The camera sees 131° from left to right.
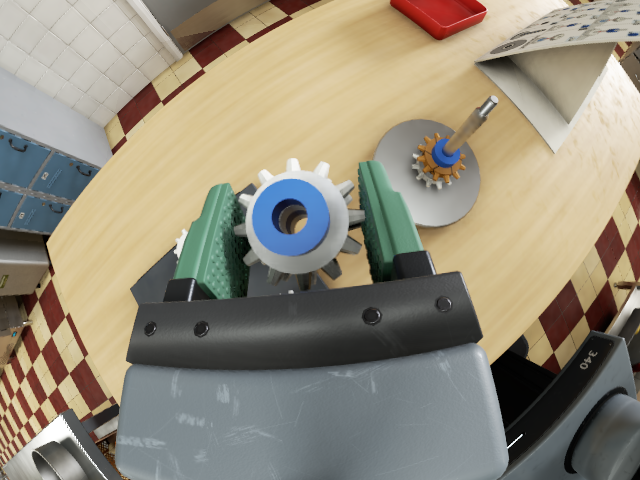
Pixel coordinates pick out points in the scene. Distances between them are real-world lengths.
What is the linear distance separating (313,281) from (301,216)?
33mm

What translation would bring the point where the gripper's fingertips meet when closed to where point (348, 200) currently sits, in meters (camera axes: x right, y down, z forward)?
(0.024, -0.002, 0.007)

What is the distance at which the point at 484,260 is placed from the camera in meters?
0.311

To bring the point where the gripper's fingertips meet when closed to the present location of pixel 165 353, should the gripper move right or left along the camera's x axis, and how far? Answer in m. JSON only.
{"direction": "left", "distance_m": 0.031}

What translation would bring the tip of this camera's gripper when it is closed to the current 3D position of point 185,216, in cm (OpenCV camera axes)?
(-17.1, -1.4, 21.5)

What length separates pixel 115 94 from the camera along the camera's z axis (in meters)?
1.205

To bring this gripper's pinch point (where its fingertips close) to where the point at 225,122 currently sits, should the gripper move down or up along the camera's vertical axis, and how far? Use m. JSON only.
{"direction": "up", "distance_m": 0.147}

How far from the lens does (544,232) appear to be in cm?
30.6

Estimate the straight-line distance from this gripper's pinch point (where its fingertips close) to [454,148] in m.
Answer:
0.177

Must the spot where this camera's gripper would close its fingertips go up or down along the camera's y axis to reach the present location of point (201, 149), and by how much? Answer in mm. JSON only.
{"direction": "up", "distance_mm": 108}

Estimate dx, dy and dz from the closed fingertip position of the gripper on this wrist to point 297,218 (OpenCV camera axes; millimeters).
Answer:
(-2, 7, 10)

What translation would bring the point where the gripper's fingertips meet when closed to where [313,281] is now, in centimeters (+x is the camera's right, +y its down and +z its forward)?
(0.6, 3.8, 0.6)

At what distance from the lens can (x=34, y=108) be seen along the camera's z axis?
0.697 meters

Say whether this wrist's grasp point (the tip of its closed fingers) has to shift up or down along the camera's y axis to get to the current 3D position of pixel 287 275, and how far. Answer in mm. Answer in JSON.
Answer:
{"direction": "down", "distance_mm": 35}

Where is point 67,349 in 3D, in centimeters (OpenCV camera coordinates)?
(-171.9, 74.6, 123.9)

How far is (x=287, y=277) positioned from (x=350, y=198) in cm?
5.0

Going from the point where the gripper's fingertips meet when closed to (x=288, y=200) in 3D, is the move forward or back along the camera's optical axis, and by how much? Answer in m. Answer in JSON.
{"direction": "back", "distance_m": 0.028}

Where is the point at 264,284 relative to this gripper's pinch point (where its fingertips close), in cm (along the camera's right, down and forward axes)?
(-5.6, 7.0, 19.1)

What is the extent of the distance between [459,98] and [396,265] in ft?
1.228

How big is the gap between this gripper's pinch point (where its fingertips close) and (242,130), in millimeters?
272
